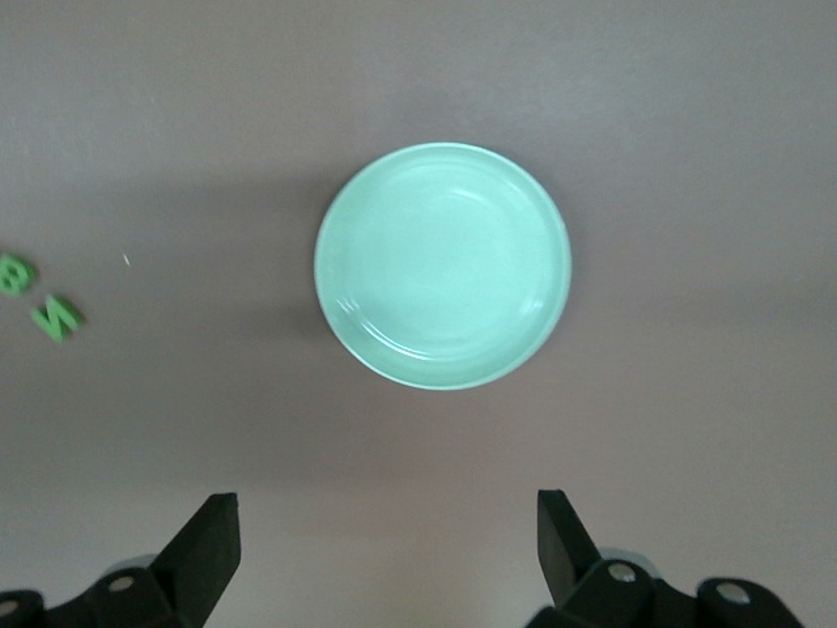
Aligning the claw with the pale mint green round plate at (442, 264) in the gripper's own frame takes 3.0 centimetres right and 7.2 centimetres up.
